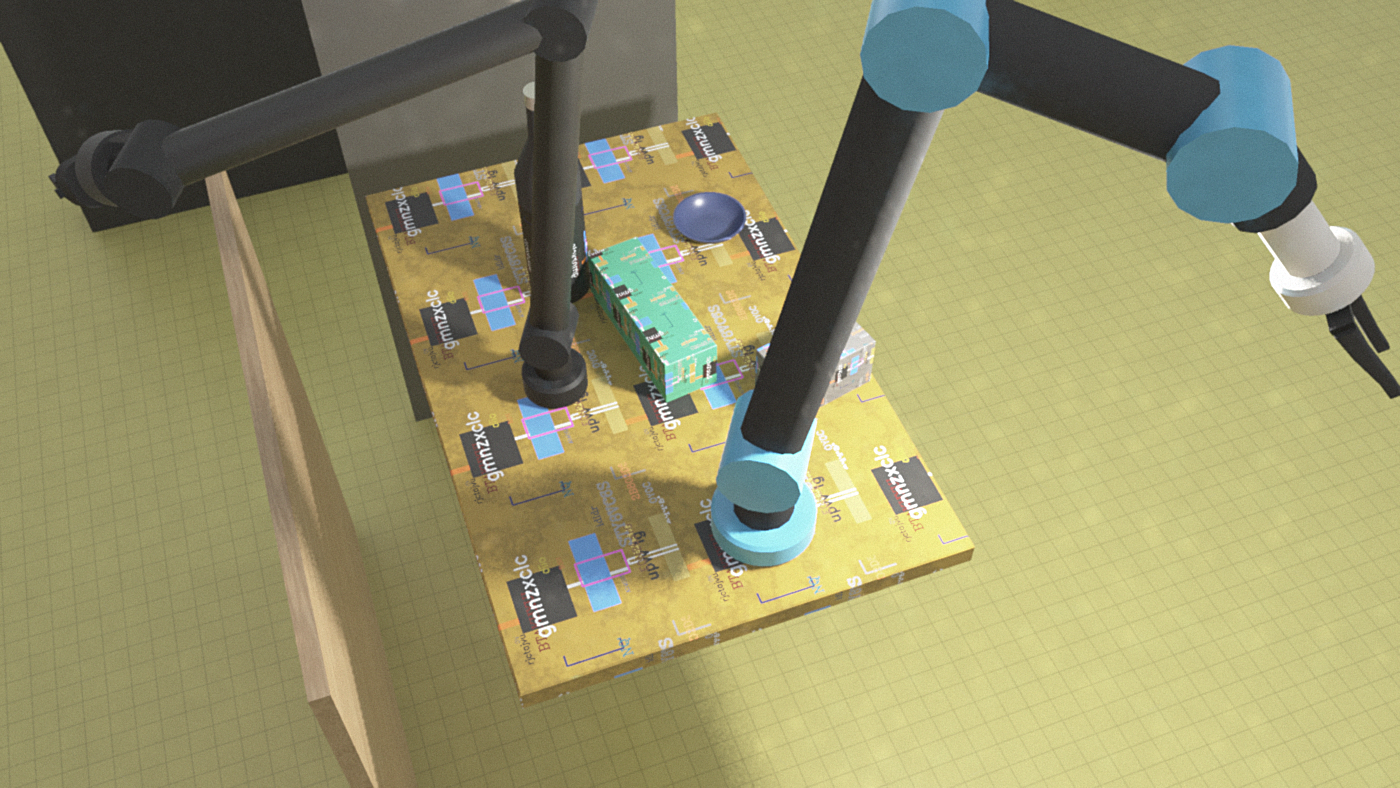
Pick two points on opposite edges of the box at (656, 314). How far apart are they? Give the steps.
Actual size ≈ 8.3 cm
Opposite edges: (623, 337), (681, 298)
Size in pixels = √((681 - 623)² + (337 - 298)²) = 70 px
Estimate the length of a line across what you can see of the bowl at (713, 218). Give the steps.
Actual size ≈ 9.4 cm
Opposite edges: (673, 218), (745, 218)
Size in pixels = 745 - 673 = 72 px
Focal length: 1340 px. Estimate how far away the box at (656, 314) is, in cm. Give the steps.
Depth = focal length × actual size / size in pixels = 1340 × 8.3 / 70 = 158.9 cm
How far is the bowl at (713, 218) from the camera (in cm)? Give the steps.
Depth = focal length × actual size / size in pixels = 1340 × 9.4 / 72 = 174.9 cm
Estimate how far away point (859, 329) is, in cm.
154.1
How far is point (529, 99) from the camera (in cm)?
145.3
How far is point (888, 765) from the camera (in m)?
2.04
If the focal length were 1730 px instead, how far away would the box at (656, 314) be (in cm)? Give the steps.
Depth = focal length × actual size / size in pixels = 1730 × 8.3 / 70 = 205.1 cm
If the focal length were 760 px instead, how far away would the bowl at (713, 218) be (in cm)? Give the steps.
Depth = focal length × actual size / size in pixels = 760 × 9.4 / 72 = 99.2 cm
